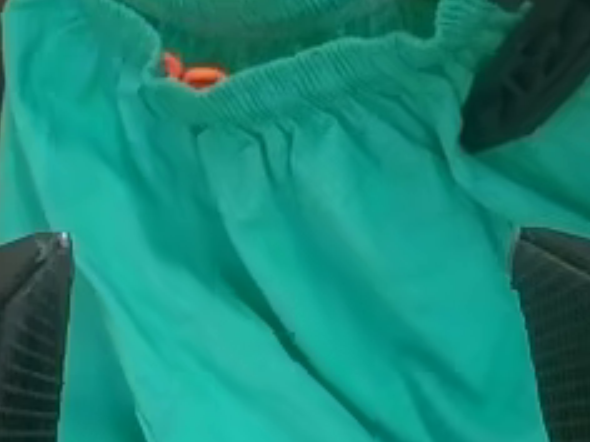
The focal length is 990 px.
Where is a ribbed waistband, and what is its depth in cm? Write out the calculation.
Location: (368, 16)
Edge pixels: (97, 30), (491, 7)
Size in the image = √((491 − 97)² + (30 − 7)²) = 395 px
True size ≈ 15.0 cm
Depth = focal length × true size ÷ size in the image = 990 × 15.0 ÷ 395 = 37.6 cm
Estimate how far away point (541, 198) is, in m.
0.347
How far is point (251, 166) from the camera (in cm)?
37.5
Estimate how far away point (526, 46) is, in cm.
31.0
